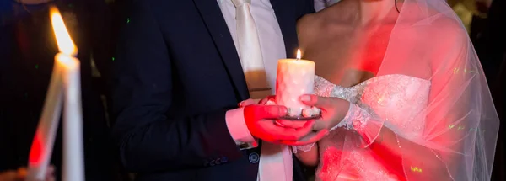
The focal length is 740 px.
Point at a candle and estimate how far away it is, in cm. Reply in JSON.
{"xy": [294, 84], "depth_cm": 125.6}
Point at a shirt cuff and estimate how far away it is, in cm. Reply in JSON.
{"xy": [239, 129], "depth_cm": 138.6}
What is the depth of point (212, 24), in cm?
148.6
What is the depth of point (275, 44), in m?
1.627
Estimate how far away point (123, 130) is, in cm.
147.8
